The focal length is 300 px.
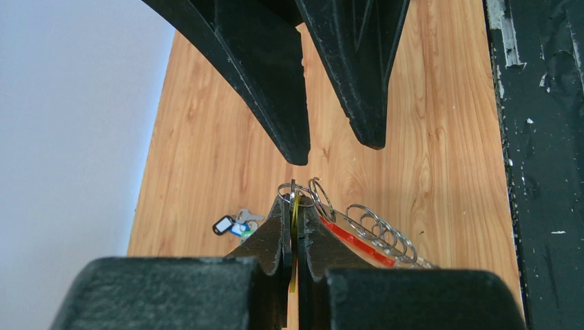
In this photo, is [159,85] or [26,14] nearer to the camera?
[26,14]

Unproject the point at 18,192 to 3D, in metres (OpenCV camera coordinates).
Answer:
(-0.515, 0.045, 0.543)

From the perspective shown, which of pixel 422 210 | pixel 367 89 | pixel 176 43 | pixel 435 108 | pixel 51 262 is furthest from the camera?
pixel 176 43

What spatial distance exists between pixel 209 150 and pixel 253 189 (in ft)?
0.514

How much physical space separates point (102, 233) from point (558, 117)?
2.598 feet

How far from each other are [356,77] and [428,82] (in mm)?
295

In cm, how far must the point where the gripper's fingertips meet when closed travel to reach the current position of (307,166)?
28.0

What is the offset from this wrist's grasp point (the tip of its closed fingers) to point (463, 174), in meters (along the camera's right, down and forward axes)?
(0.174, -0.011, 0.160)

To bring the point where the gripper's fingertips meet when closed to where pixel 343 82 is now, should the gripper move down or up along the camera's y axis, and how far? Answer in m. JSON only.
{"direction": "up", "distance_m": 0.048}

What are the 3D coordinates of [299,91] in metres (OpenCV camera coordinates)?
(0.001, -0.039, 0.150)

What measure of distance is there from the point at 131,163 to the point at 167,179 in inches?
5.60

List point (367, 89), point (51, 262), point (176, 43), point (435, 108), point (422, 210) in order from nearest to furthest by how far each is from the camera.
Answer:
point (367, 89) → point (422, 210) → point (435, 108) → point (51, 262) → point (176, 43)

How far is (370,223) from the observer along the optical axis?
0.351 m

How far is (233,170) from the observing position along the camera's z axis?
52.0 centimetres

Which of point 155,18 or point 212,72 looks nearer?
point 212,72

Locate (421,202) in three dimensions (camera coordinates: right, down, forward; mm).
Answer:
(136, 38, 326)

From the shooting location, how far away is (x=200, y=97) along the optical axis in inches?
25.62

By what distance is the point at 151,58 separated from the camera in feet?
2.568

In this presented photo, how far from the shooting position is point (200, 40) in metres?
0.121

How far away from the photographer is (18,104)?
55.6cm

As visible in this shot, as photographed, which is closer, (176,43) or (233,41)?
(233,41)

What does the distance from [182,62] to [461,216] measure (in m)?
0.708

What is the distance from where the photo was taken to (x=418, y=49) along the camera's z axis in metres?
0.377

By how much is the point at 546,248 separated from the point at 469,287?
0.300m

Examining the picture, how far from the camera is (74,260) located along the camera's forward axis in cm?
59.9

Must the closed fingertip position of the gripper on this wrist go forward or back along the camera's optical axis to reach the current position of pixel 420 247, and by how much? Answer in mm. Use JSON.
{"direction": "forward", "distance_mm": 164}

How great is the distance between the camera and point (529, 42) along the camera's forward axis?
0.303m
